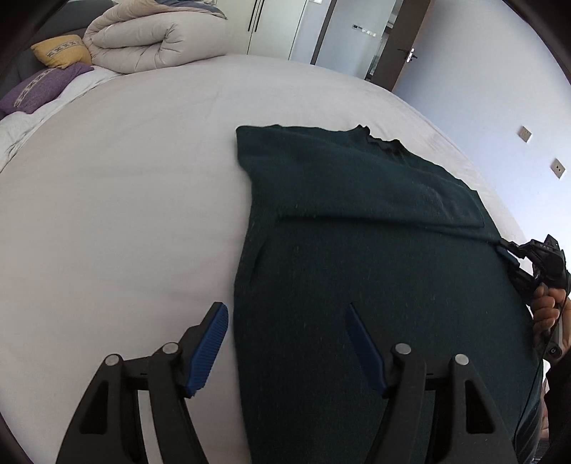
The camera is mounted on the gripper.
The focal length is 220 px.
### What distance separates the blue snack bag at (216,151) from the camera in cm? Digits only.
no blue snack bag in this image

### From the camera, how far is the pale bed sheet at (125,178) in cm? Digits only.
18.0

### Tell me the distance from the camera to pixel (156,166). [cm] Digits only.
19.8

### What's the distance to pixel (311,295) from the camera position in cm? Digits only.
14.8

